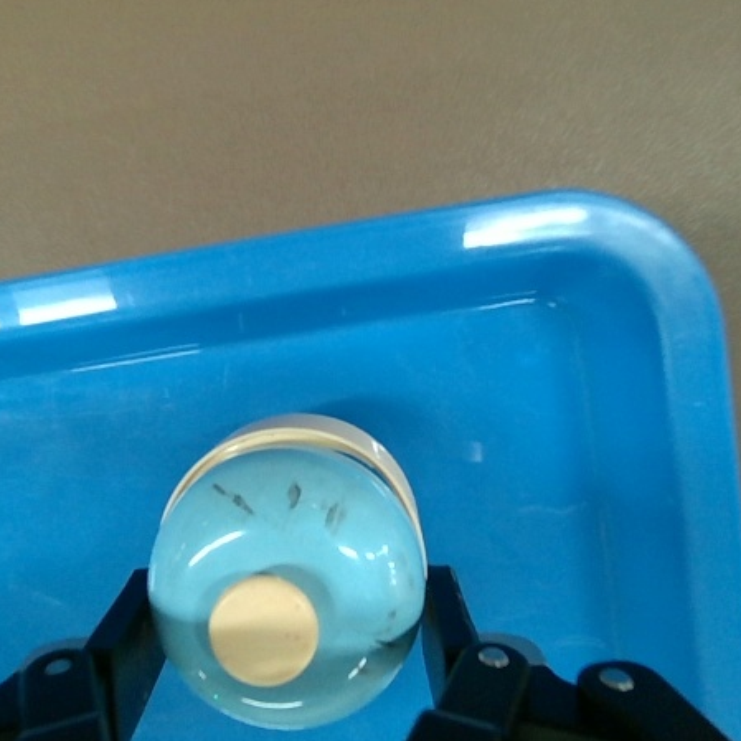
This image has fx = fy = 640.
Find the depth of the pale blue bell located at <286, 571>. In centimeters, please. 11.8
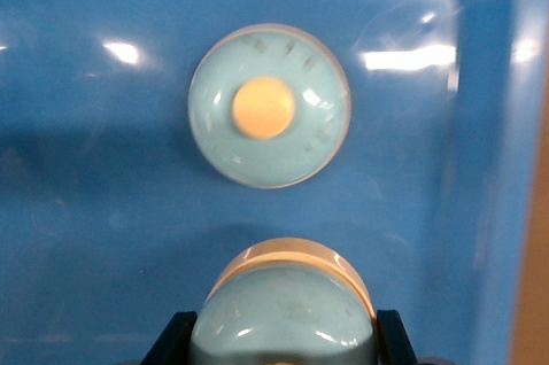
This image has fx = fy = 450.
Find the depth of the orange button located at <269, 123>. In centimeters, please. 14.7
